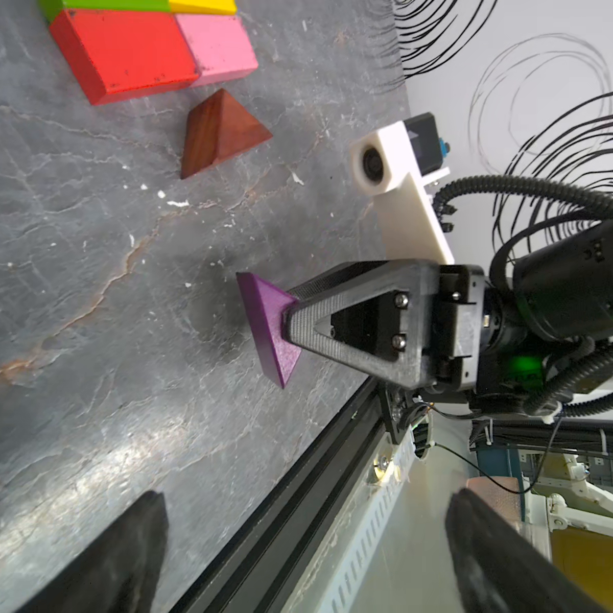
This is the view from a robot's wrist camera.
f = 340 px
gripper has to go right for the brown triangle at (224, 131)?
Nope.
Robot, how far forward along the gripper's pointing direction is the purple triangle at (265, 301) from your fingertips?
Approximately 8.4 centimetres.
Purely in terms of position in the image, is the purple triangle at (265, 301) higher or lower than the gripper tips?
Higher.
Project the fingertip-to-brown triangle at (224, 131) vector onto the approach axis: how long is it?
Approximately 13.5 centimetres.
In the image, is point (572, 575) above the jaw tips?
Nope.
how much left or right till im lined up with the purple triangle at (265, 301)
1.8 centimetres to the left.
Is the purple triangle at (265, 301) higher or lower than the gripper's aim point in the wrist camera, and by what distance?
1.9 centimetres up.
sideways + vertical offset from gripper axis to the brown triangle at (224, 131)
4.1 centimetres to the left; 8.5 centimetres up.
